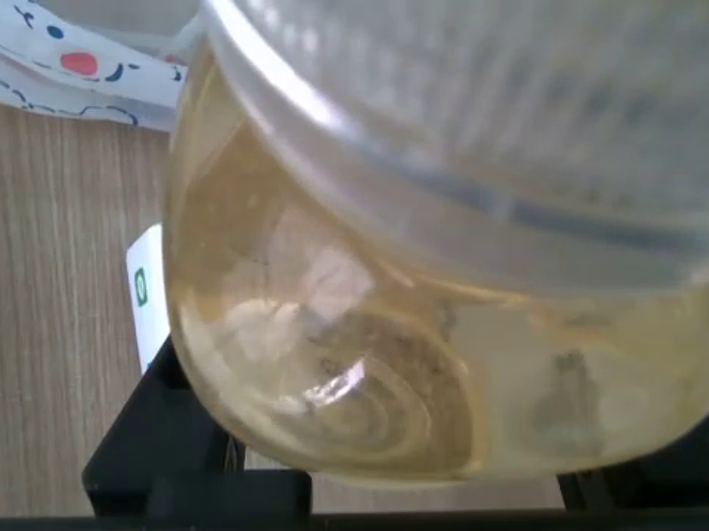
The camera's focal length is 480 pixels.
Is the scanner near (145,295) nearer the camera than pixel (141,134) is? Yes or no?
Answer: yes
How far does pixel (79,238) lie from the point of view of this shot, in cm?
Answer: Its depth is about 24.4 cm.
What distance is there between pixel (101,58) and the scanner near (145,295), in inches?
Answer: The distance is about 4.3 in.
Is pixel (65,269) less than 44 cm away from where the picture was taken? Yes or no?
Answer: yes
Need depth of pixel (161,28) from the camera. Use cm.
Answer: The camera is 29.7 cm from pixel (161,28).
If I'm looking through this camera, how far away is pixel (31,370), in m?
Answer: 0.219 m or so.
